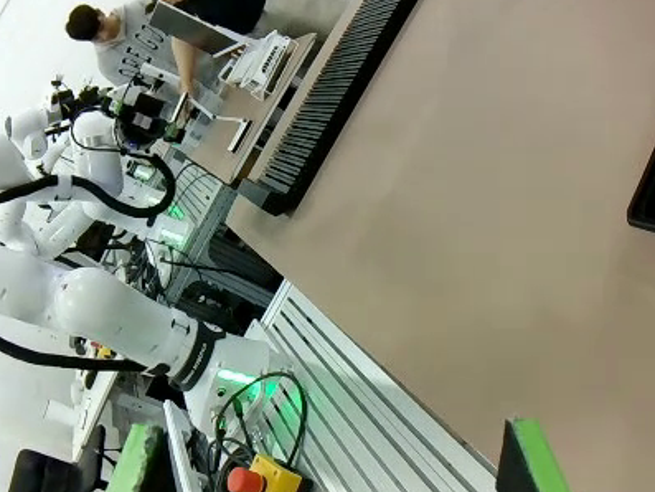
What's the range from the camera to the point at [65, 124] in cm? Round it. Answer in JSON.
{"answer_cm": 173}

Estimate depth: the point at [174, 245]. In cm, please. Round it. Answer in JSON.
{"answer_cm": 207}

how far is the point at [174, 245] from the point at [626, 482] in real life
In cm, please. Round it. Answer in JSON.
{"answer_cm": 193}

